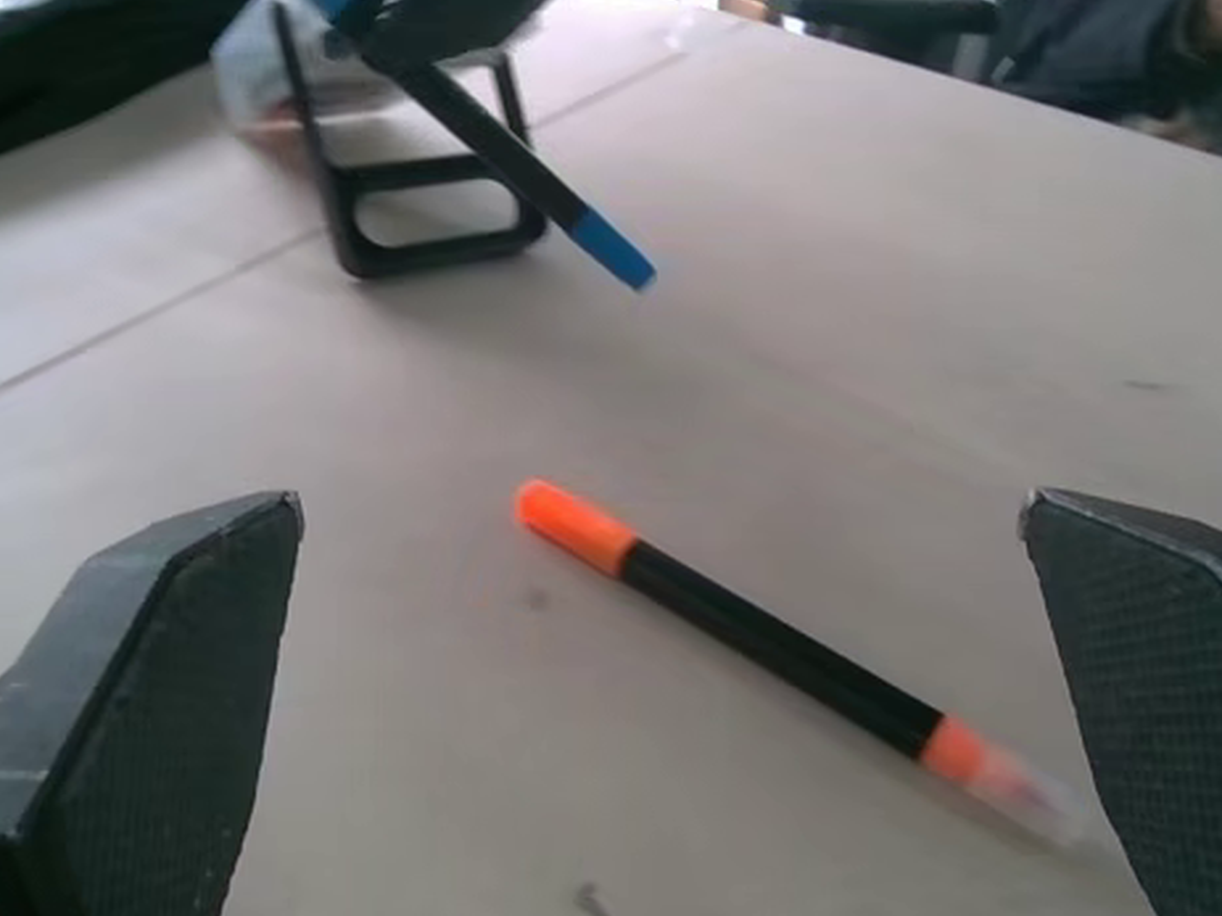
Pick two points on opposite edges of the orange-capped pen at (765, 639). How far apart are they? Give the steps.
Physical span ≈ 14.0 cm
Opposite edges: (521, 494), (1077, 824)
Span in the image = √((1077 - 521)² + (824 - 494)²) = 647 px
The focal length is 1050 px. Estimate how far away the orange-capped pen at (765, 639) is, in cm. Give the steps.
Distance from the camera = focal length × physical span / span in the image = 1050 × 14.0 / 647 = 22.7 cm
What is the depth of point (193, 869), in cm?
7.2
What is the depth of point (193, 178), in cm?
37.9
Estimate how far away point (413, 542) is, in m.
0.25
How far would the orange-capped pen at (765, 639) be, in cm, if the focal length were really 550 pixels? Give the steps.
Distance from the camera = focal length × physical span / span in the image = 550 × 14.0 / 647 = 11.9 cm
